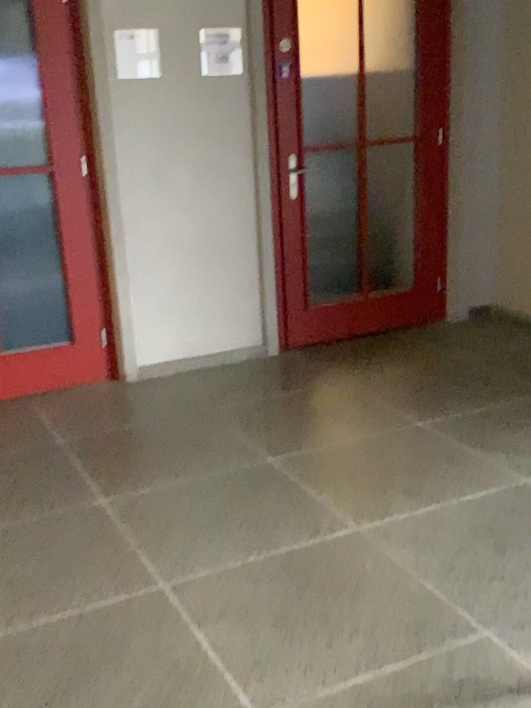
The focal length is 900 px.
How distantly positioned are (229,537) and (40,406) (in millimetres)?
1707

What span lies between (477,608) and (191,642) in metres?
0.80

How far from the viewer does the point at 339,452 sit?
361 centimetres

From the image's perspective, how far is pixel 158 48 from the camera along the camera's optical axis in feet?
14.2

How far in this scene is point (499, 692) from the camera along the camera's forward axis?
2172mm

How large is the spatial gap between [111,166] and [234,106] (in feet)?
2.33

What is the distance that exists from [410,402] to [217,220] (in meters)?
1.42

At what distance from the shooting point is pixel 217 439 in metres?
3.81

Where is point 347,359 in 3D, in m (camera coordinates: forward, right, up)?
(4.81, 0.44, -0.03)

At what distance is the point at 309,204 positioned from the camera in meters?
4.99

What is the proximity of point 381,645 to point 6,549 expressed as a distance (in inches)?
52.4

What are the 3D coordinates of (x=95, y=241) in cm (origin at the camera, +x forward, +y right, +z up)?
(448, -85, 56)

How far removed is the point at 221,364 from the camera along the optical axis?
4.79 meters

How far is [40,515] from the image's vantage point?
3226 mm

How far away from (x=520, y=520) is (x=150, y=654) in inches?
52.9

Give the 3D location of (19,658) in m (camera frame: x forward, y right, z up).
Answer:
(2.39, -0.65, -0.81)

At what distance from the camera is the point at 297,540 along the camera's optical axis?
2938mm

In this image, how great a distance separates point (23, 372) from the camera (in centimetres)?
448
